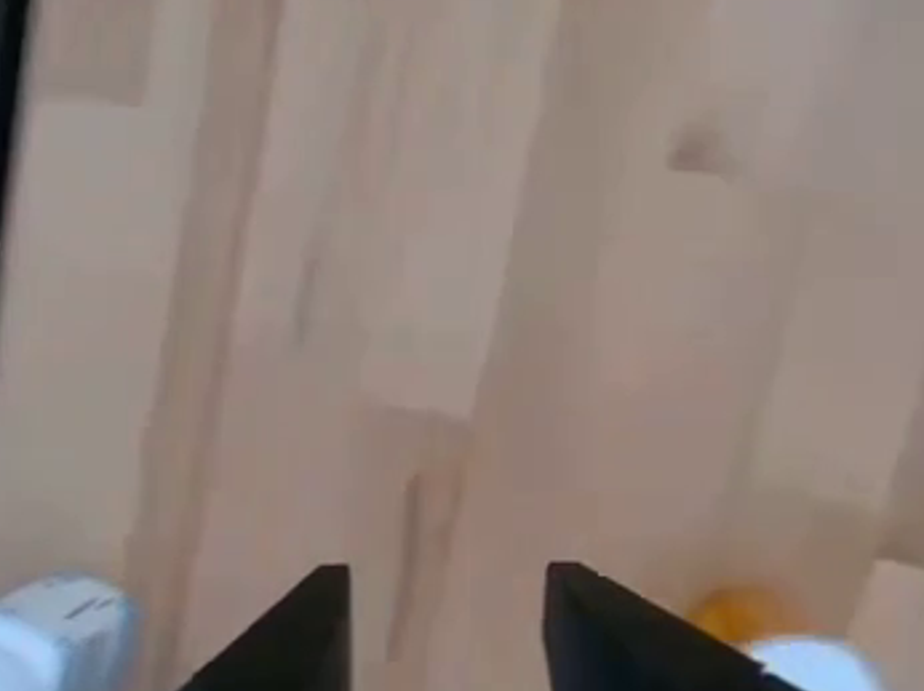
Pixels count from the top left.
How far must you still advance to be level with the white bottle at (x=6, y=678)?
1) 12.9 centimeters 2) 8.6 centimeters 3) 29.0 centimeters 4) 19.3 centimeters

1

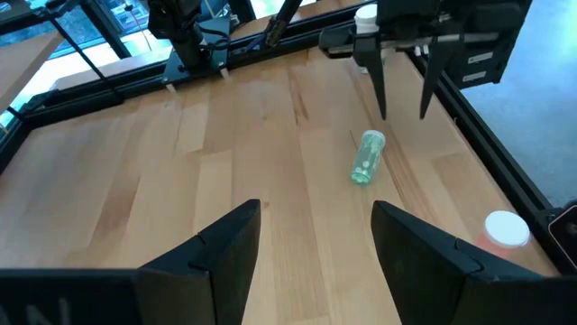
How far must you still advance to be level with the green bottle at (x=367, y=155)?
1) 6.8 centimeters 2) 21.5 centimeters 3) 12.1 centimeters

2

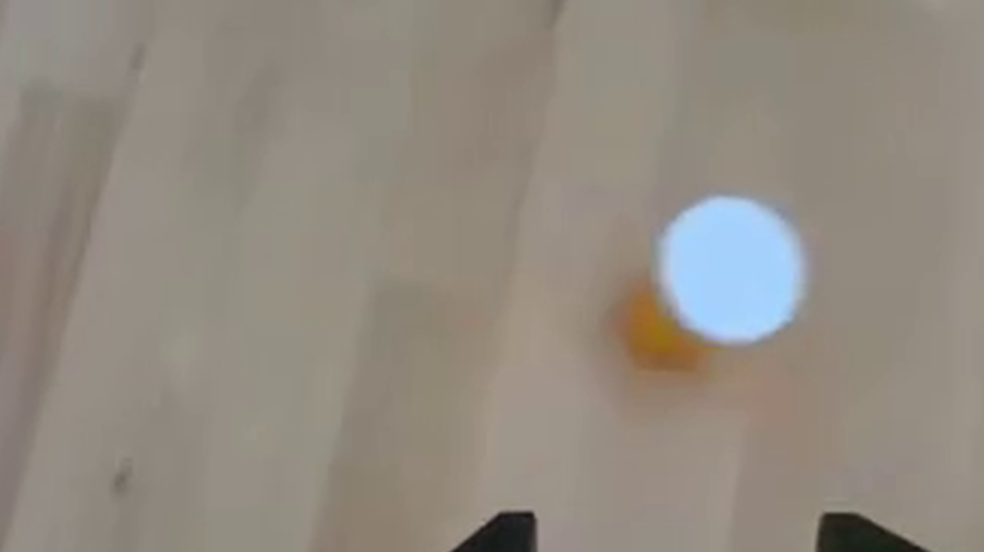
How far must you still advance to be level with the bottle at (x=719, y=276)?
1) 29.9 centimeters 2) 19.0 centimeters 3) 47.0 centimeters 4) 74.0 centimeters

2

